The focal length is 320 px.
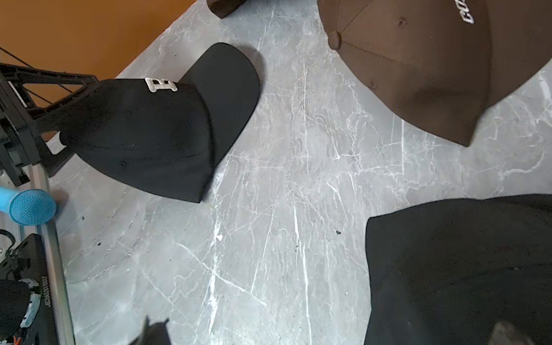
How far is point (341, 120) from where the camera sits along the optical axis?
351 millimetres

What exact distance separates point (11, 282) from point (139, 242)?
16.0 cm

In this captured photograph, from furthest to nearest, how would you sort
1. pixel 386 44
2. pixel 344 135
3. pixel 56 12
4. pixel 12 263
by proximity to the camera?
1. pixel 56 12
2. pixel 12 263
3. pixel 344 135
4. pixel 386 44

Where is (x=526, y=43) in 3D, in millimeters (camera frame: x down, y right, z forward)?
(-112, 232, 261)

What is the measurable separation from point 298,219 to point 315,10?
279 mm

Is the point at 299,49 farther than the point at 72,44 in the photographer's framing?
No

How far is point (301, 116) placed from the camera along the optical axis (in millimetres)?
380

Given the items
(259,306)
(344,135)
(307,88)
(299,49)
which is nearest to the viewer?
(259,306)

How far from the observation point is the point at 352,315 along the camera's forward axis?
0.27 m

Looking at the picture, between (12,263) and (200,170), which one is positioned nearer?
(200,170)

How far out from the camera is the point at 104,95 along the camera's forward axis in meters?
0.41

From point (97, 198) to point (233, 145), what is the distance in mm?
219

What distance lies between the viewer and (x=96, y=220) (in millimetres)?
482

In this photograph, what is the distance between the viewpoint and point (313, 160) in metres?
0.35

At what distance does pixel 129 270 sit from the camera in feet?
1.37

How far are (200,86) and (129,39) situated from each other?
252 mm

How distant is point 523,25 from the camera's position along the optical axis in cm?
26.1

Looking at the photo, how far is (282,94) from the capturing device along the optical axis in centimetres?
40.8

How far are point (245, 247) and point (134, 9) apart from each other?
1.558ft

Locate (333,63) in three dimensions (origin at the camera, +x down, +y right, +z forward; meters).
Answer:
(-0.125, 0.073, 0.387)

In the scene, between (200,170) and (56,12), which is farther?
(56,12)

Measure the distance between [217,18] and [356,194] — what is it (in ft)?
1.27

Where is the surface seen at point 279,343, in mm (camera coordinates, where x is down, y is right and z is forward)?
(139, 6, 294)
